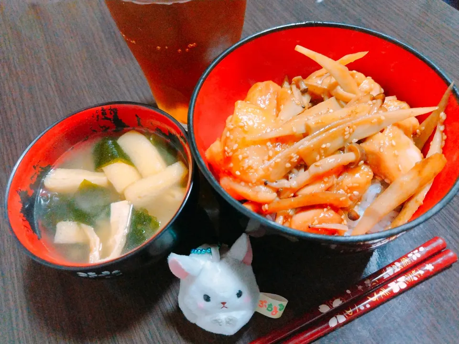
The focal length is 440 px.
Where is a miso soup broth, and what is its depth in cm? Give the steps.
Position in the image: (111, 195)
Endpoints: (42, 235), (181, 153)
Size in the image = √((181 - 42)² + (235 - 153)²) = 161 px
True size ≈ 9.8 cm
Distance = focal length × true size / size in the image = 440 × 9.8 / 161 = 26.8 cm
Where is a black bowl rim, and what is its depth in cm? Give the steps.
Position in the image: (138, 248)
Endpoints: (25, 251), (182, 126)
Size in the image = √((182 - 25)² + (251 - 126)²) = 201 px
True size ≈ 10.1 cm
Distance = focal length × true size / size in the image = 440 × 10.1 / 201 = 22.1 cm
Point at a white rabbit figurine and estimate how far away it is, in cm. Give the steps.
Position in the image: (217, 286)
Endpoints: (206, 245), (230, 335)
Size in the image = √((230 - 206)² + (335 - 245)²) = 93 px
True size ≈ 4.9 cm
Distance = focal length × true size / size in the image = 440 × 4.9 / 93 = 23.2 cm
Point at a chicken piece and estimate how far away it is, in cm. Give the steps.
Position in the image: (391, 153)
Endpoints: (360, 145), (420, 160)
Size in the image = √((420 - 360)² + (160 - 145)²) = 62 px
True size ≈ 3.3 cm
Distance = focal length × true size / size in the image = 440 × 3.3 / 62 = 23.4 cm
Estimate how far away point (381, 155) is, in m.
0.235
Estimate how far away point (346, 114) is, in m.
0.243
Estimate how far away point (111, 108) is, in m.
0.278
